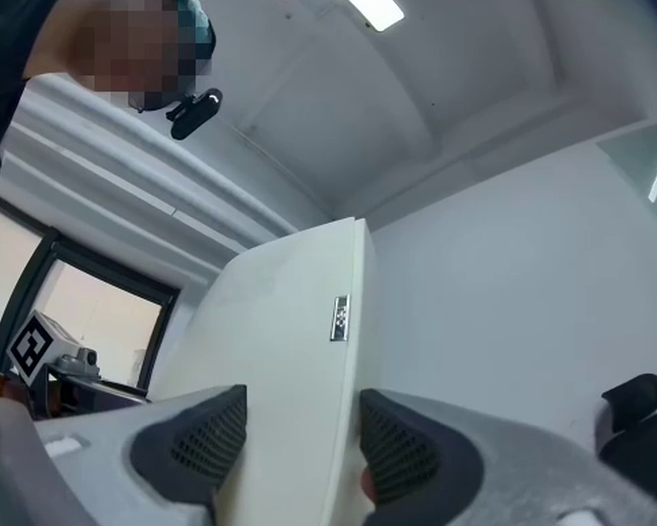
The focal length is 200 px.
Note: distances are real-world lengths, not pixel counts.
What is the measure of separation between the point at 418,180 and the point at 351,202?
85.6cm

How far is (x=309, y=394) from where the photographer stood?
0.295ft

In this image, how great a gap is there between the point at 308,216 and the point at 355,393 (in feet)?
7.415

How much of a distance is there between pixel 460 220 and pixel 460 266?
0.362 metres

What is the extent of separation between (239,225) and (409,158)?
2.095 m

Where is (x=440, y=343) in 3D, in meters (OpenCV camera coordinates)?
(0.630, 0.422, 1.023)

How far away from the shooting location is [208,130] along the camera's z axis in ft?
5.177

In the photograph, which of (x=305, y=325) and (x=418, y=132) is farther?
(x=418, y=132)

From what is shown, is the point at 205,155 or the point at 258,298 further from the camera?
the point at 205,155

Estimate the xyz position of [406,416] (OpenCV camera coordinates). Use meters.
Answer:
(0.031, 0.055, 0.061)

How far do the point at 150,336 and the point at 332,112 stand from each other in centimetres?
245.3

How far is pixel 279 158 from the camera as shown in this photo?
216.8cm

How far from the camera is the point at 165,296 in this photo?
1052mm

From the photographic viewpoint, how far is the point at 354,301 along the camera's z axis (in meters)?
0.125

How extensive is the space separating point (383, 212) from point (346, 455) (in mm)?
2208

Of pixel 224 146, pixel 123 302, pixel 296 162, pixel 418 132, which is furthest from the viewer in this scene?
pixel 296 162

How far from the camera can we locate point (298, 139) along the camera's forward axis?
2.026 metres

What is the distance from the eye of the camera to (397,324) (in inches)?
49.51

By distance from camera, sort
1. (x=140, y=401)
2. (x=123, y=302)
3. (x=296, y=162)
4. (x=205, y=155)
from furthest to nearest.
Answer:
1. (x=296, y=162)
2. (x=205, y=155)
3. (x=123, y=302)
4. (x=140, y=401)

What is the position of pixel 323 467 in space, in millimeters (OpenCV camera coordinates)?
(1, 87, 63)

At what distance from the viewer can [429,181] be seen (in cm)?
191.4

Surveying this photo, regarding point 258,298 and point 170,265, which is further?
point 170,265

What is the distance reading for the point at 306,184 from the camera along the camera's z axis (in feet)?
8.024
